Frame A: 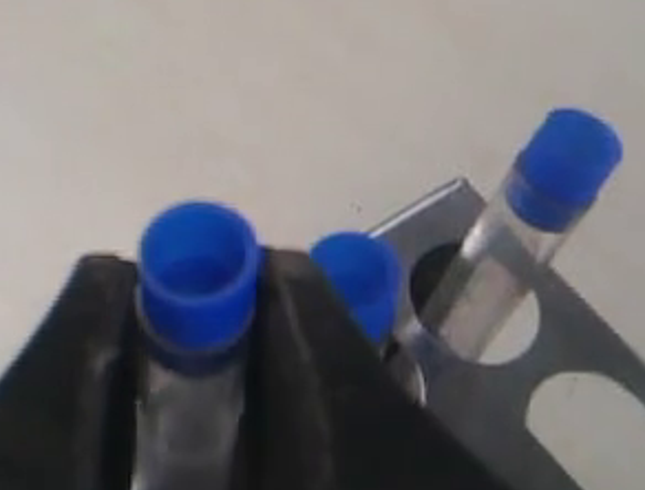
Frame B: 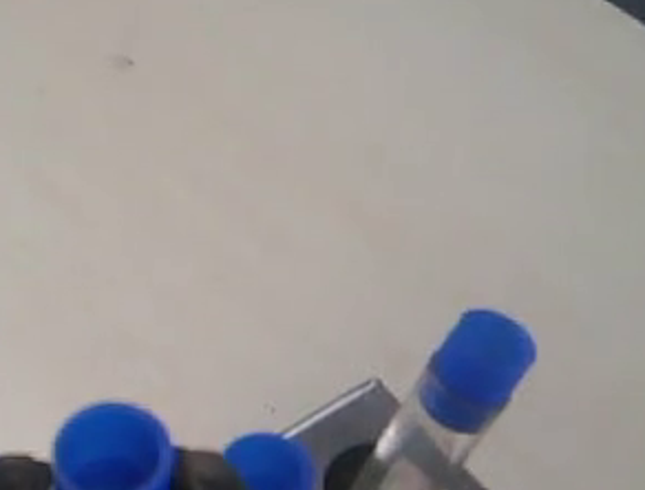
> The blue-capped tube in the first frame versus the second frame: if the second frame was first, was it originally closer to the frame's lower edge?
yes
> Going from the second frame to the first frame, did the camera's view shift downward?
yes
